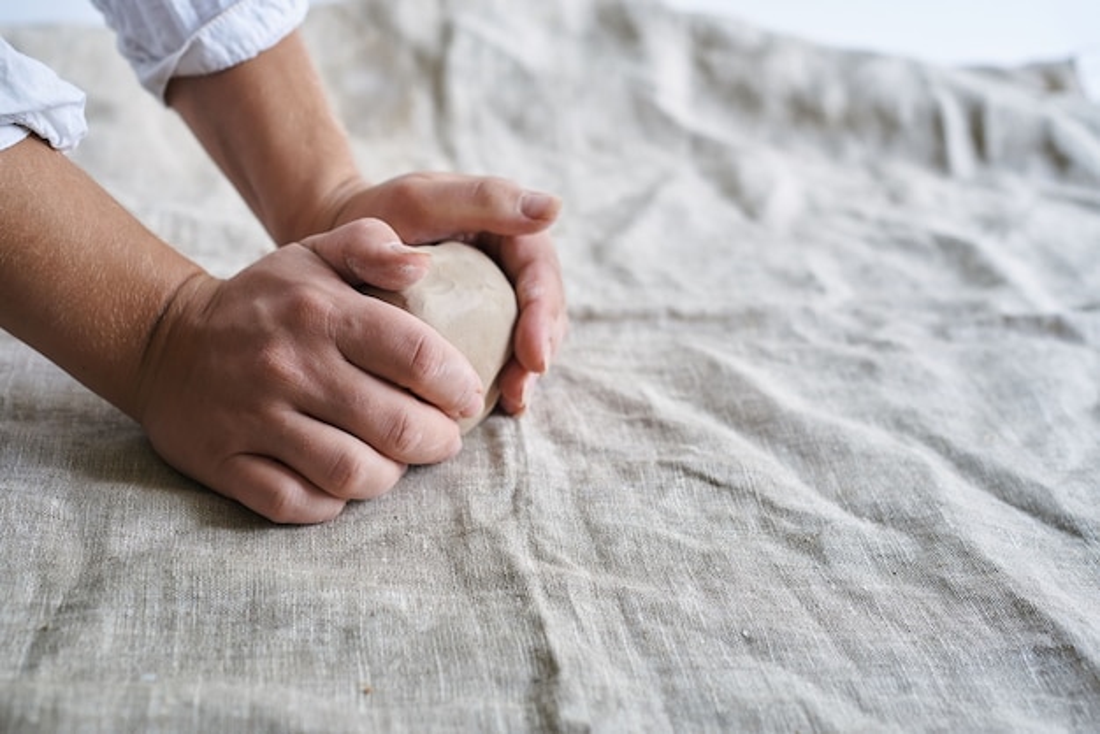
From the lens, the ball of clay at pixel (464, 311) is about 80.6 cm away.
